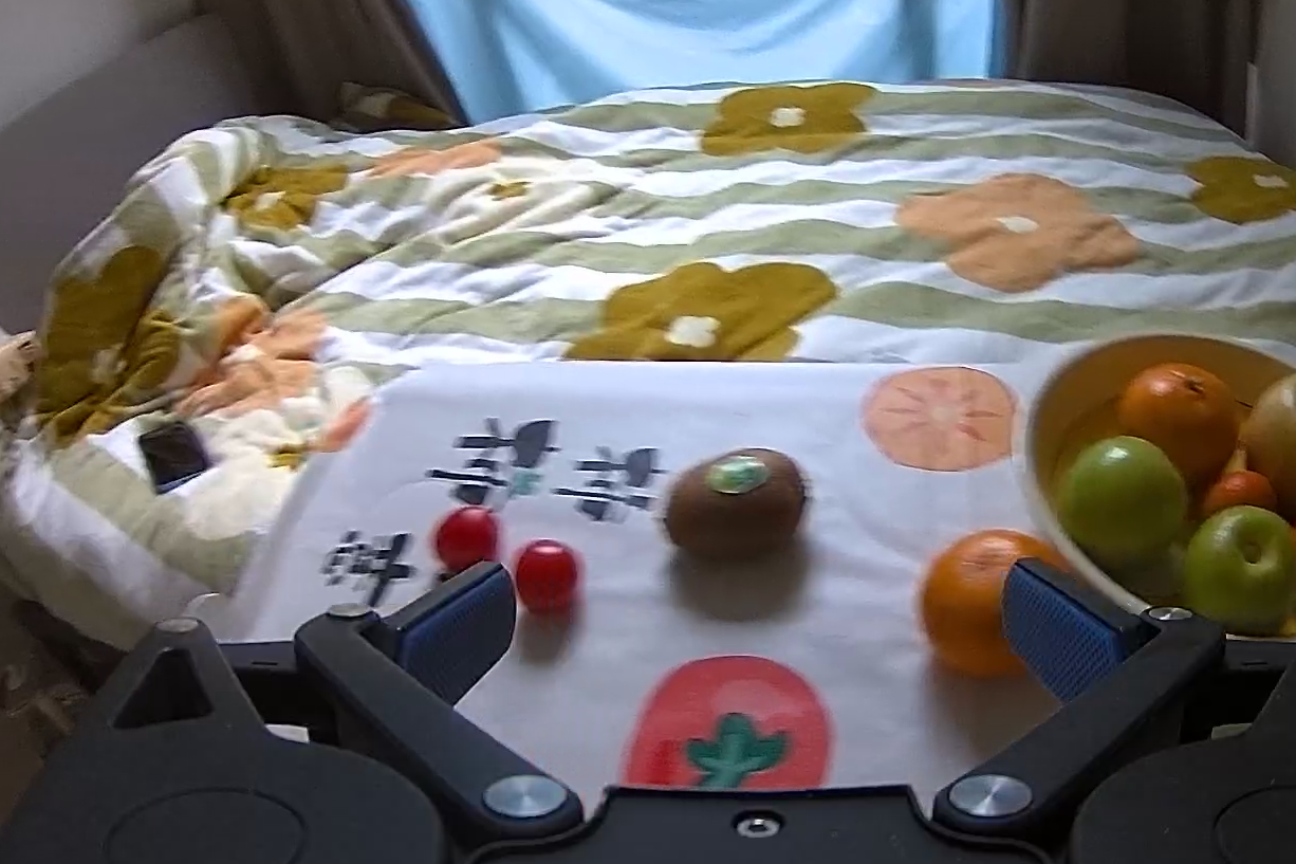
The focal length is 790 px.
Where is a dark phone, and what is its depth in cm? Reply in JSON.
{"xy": [176, 457], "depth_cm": 72.4}
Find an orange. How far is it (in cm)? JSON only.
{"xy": [968, 575], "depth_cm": 27.3}
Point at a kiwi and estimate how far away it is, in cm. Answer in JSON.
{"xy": [739, 504], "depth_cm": 32.4}
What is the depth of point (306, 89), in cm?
150.8
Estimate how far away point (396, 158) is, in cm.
121.5
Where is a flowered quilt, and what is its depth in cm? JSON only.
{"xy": [275, 265], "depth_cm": 97.1}
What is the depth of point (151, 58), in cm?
109.4
